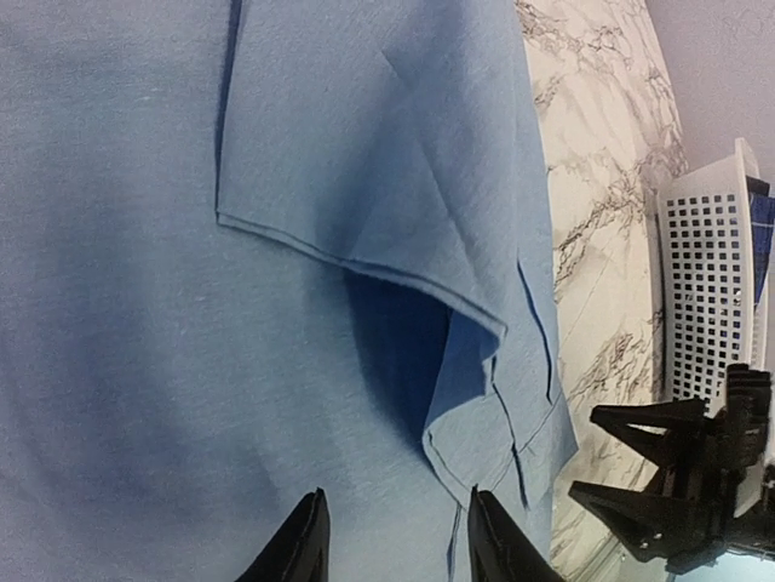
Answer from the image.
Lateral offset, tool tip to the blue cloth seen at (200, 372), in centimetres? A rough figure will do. 7 cm left
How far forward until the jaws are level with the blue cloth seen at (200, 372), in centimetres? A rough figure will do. 4 cm
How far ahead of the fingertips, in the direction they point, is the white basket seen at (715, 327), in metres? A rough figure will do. 0.21 m
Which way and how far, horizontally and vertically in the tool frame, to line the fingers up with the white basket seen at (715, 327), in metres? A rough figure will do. 0.30 m right, 0.07 m down
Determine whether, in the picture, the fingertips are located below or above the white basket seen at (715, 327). below
